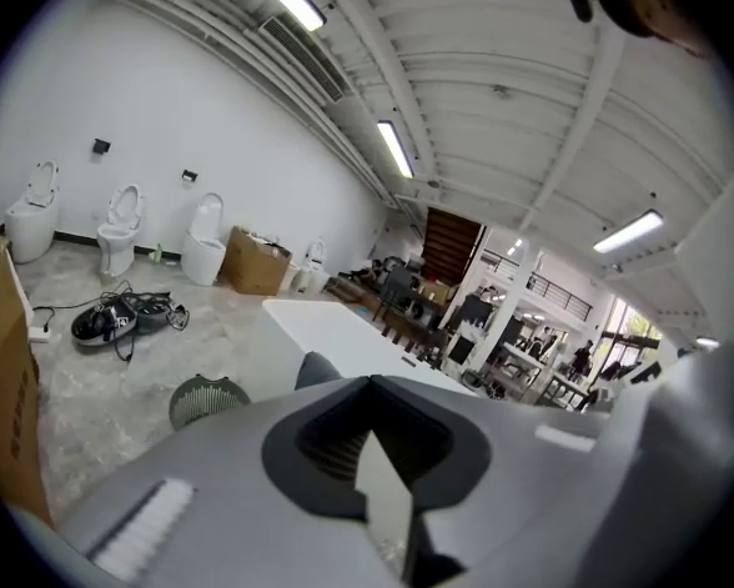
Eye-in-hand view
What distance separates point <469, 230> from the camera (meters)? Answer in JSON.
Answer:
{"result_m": 3.83}
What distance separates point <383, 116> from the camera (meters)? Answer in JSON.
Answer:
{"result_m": 1.90}
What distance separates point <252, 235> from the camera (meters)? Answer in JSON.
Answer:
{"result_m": 2.08}
